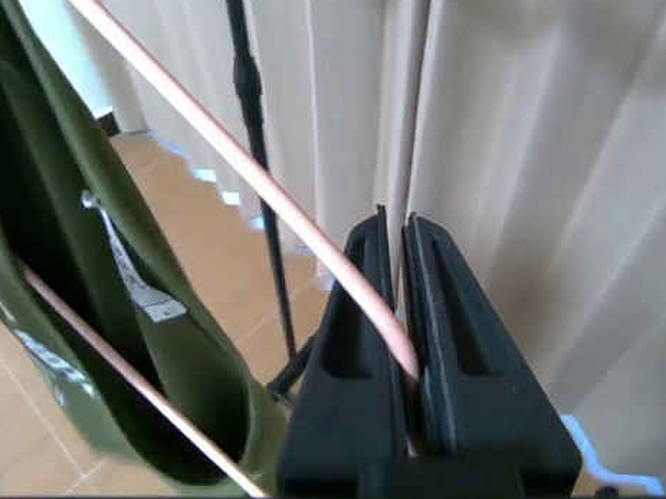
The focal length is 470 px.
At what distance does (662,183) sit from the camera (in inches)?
22.28

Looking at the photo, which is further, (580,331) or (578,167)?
(580,331)

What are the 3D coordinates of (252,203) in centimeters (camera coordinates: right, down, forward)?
(-23.0, -13.3, 138.3)

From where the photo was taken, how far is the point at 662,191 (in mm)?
571

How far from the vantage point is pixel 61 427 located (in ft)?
3.729

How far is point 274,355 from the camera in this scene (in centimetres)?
120.2

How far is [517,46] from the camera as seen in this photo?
563mm

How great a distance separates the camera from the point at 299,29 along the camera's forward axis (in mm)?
738

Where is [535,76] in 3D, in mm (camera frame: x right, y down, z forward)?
(250, -212, 560)

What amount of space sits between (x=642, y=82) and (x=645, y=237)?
0.783 feet

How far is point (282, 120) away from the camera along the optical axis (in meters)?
0.904

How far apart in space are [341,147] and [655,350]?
1.989ft

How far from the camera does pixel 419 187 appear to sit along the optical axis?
2.519 feet

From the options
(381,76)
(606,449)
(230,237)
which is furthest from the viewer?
(230,237)

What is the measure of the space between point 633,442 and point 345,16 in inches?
38.33

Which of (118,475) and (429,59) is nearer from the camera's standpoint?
(429,59)

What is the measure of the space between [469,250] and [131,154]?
134.7cm

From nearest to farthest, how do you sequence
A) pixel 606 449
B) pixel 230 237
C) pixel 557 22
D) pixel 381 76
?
pixel 557 22, pixel 381 76, pixel 606 449, pixel 230 237

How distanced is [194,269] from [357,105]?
85.0 centimetres

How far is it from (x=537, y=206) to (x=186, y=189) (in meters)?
1.236

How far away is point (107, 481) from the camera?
104.6cm

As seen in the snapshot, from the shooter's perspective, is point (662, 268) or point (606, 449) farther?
point (606, 449)

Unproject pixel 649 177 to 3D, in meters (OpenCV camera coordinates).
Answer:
(0.409, -0.093, 0.576)
